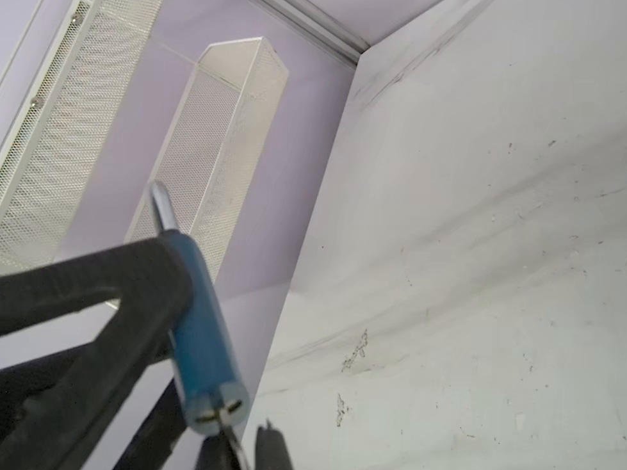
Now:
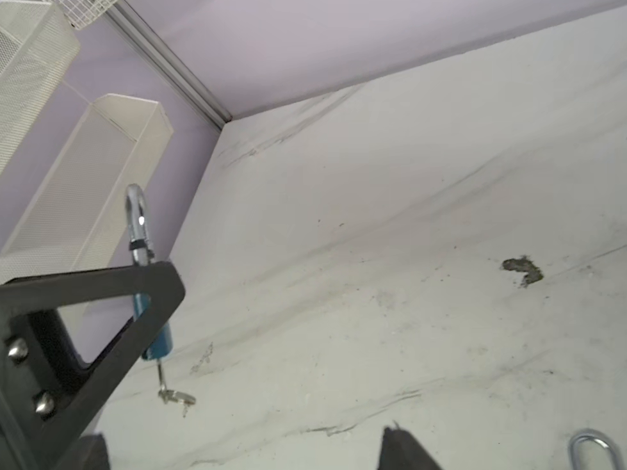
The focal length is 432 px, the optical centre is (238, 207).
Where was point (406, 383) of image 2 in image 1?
out of view
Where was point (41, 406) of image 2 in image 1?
moved
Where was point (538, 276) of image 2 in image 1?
out of view
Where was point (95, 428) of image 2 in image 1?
[246, 425]
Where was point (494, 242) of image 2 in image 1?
out of view
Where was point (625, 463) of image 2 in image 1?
out of view
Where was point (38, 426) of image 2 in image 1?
moved
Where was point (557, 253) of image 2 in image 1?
out of view
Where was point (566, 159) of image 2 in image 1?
out of view
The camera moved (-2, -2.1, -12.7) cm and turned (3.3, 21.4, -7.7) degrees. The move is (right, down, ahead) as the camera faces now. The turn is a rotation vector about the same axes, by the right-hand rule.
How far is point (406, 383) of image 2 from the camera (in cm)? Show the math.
Same point in image 1: out of view, so can't triangulate
Estimated depth ≈ 37.9 cm
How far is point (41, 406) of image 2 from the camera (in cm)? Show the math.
Same point in image 1: it moved, so can't triangulate
Estimated depth ≈ 15.0 cm
